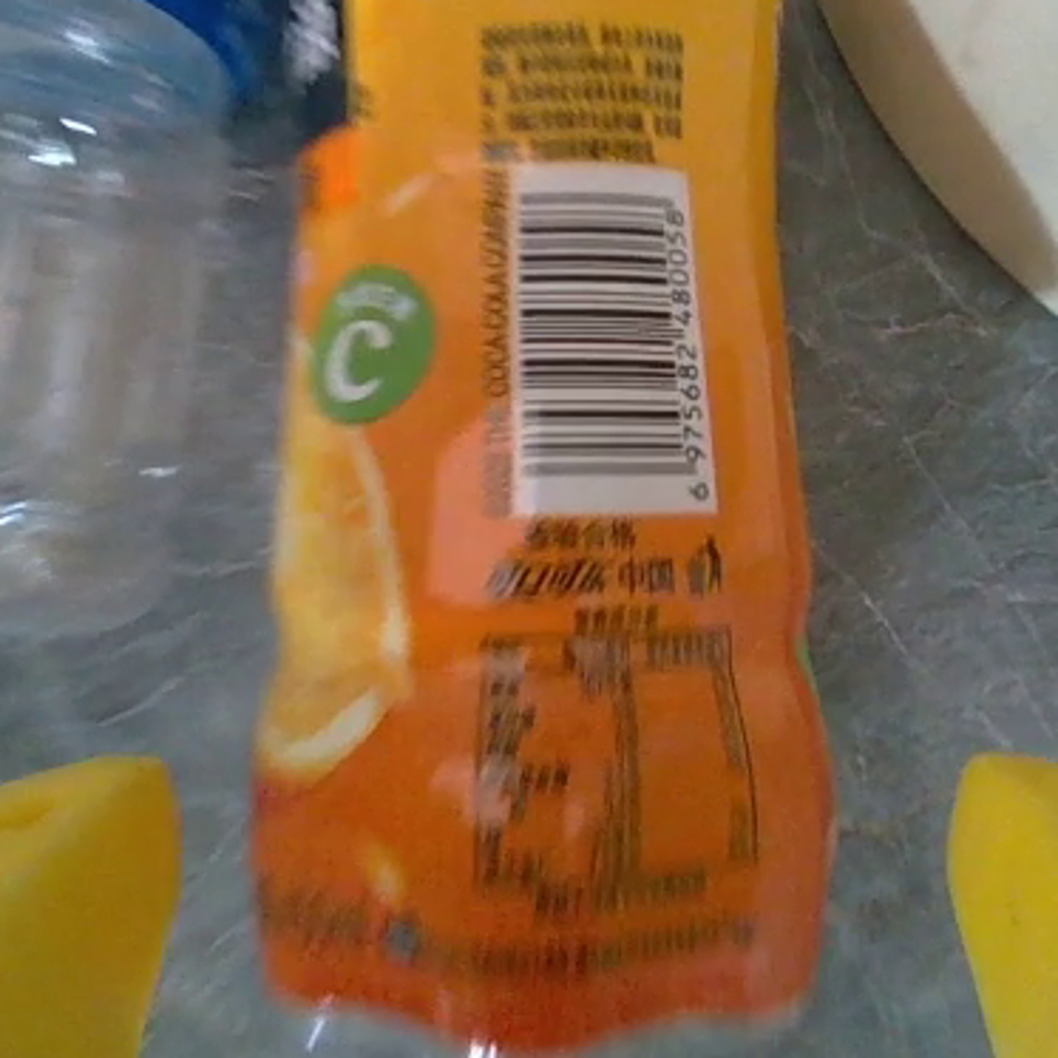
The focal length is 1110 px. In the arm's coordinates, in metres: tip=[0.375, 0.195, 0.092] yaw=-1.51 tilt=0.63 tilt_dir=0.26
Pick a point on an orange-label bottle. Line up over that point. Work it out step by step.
Orange-label bottle: at (543, 838)
Going straight down, the gripper lands at: (564, 806)
Gap right in the picture ~ -0.002 m
Gap up in the picture ~ -0.003 m
Picture right, in the arm's axes = (cos(yaw), sin(yaw)) = (cos(-1.51), sin(-1.51)) = (0.061, -0.998)
Picture up, in the arm's axes = (-sin(yaw), cos(yaw)) = (0.998, 0.061)
Move = gap right * picture right + gap up * picture up = -0.002 * (0.061, -0.998) + (-0.003) * (0.998, 0.061) = (-0.003, 0.002) m
New position = tip + move = (0.375, 0.195) + (-0.003, 0.002) = (0.372, 0.197) m
Distance to move = sqrt((-0.003)**2 + 0.002**2) = 0.004 m
Lined up already (within 0.02 m)? 0.004 < 0.02, so yes
